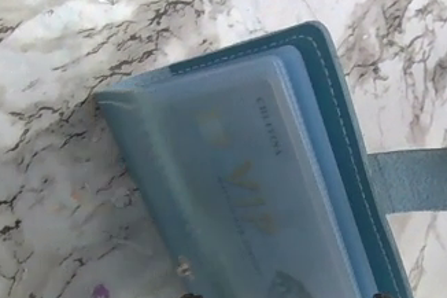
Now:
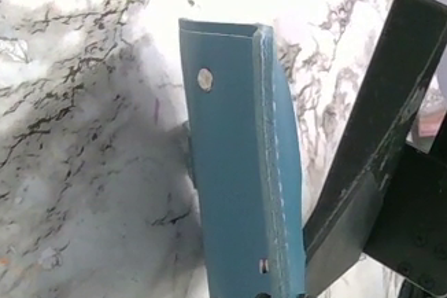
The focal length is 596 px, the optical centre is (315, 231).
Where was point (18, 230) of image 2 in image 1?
[93, 167]
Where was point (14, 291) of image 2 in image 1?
[85, 226]
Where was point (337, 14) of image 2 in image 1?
out of view
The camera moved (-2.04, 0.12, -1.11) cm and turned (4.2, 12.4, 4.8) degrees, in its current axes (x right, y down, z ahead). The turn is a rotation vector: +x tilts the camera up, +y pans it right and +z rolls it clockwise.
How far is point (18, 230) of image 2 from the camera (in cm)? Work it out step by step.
Same point in image 1: (93, 167)
Lens distortion: small
Without the rotation = (93, 167) rotated by (-4.2, -12.4, -4.8) degrees = (-71, 233)
Disparity in x = -71 - 18 = -89 px
Pixels from centre = -71 - 315 = -386 px
Depth = (focal length × move right - pixels from centre × move ahead) / disparity = (596 × (-2.04) - (-386) × (-1.11)) / (-89) = (-1215.84 - 428.46) / (-89) = -1644.3 / (-89) = 18.5 cm
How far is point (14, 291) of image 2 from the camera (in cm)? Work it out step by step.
Same point in image 1: (85, 226)
Lens distortion: small
Without the rotation = (85, 226) rotated by (-4.2, -12.4, -4.8) degrees = (-78, 299)
Disparity in x = -78 - 14 = -92 px
Pixels from centre = -78 - 315 = -393 px
Depth = (focal length × move right - pixels from centre × move ahead) / disparity = (596 × (-2.04) - (-393) × (-1.11)) / (-92) = (-1215.84 - 436.23) / (-92) = -1652.07 / (-92) = 18.0 cm
